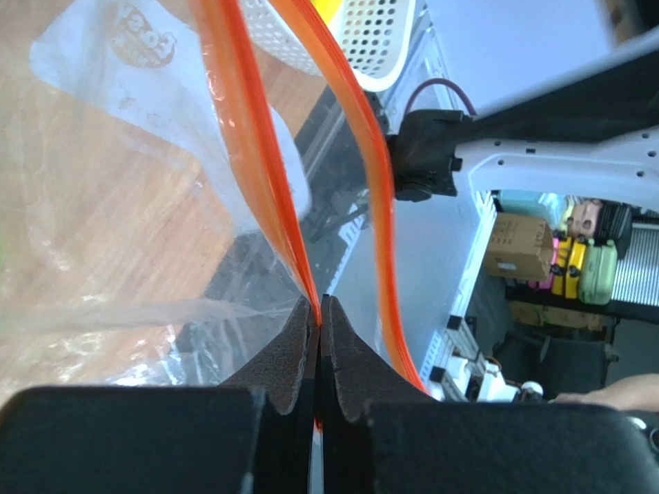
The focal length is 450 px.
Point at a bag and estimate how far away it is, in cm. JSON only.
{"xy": [599, 272], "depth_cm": 356.9}
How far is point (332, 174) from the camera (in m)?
0.525
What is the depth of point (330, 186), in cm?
52.5
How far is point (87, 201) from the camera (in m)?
0.308
